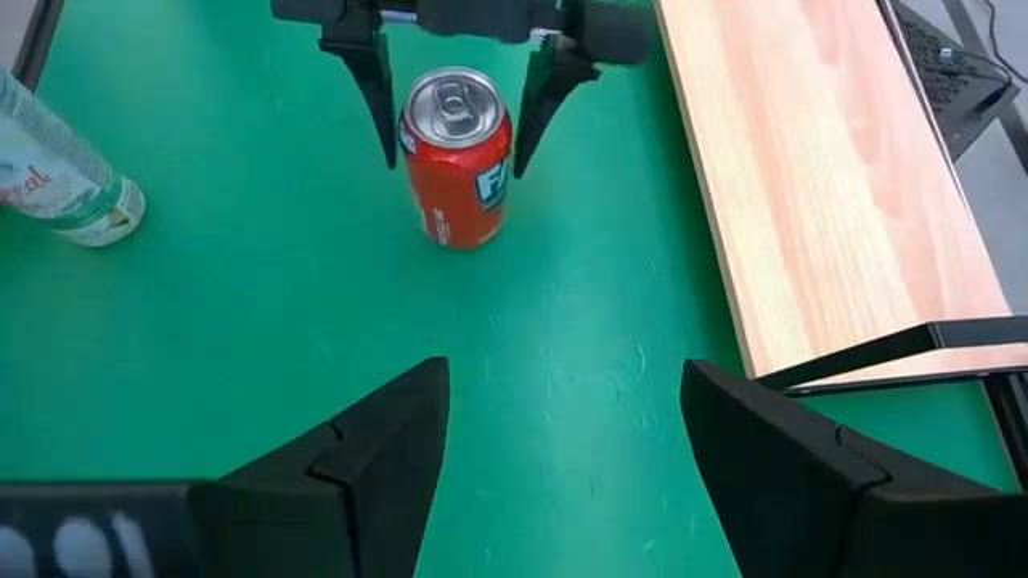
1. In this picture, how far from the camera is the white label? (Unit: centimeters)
29.7
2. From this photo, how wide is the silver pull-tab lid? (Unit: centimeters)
5.2
